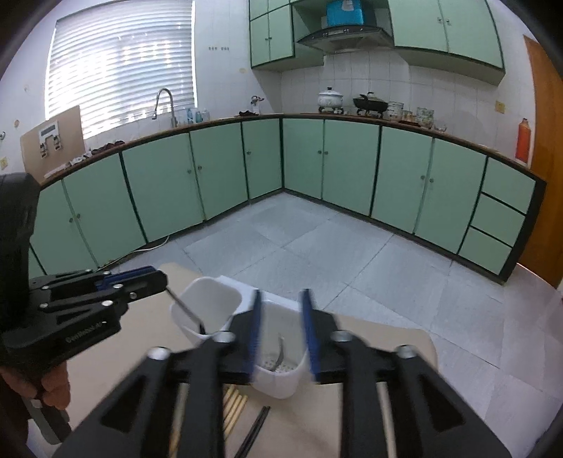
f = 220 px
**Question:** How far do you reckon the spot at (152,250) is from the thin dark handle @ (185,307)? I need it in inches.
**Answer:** Approx. 57.0 inches

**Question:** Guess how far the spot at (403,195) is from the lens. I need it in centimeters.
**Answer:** Approx. 128.1 centimeters

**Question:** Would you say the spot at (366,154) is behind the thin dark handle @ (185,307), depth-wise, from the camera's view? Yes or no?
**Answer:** Yes

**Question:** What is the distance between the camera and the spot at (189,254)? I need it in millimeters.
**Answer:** Approx. 1341 millimeters

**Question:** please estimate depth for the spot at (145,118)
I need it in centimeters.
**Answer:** Approx. 136.5 centimeters

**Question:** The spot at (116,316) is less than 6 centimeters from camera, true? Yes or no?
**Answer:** No

